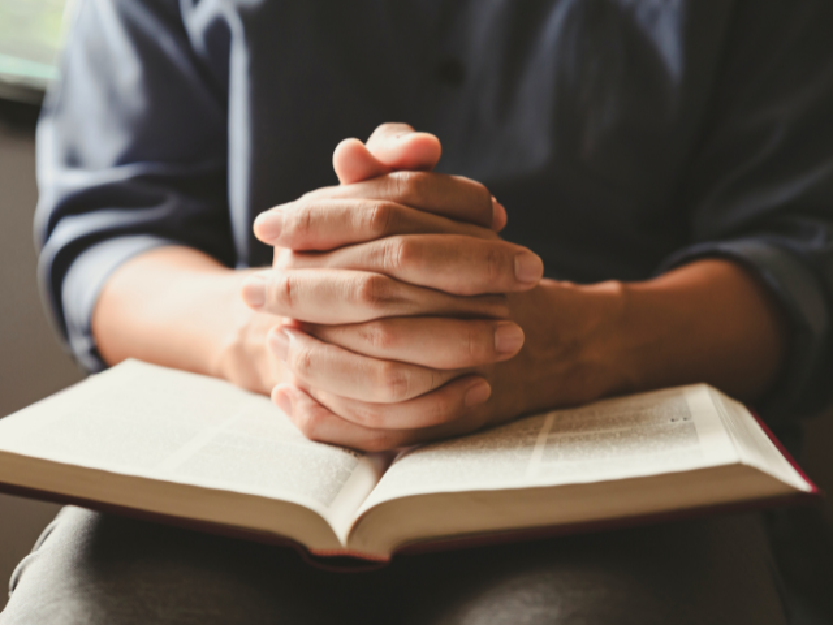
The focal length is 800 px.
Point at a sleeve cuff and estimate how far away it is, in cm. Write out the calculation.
Pixel: (799, 315)
Edges: (743, 240), (823, 406)
Size in the image = √((823 − 743)² + (406 − 240)²) = 184 px
Real size ≈ 8.5 cm
Depth = focal length × real size / size in the image = 800 × 8.5 / 184 = 37.0 cm
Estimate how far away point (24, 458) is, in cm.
23.9
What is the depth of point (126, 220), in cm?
42.5
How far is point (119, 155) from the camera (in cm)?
44.5
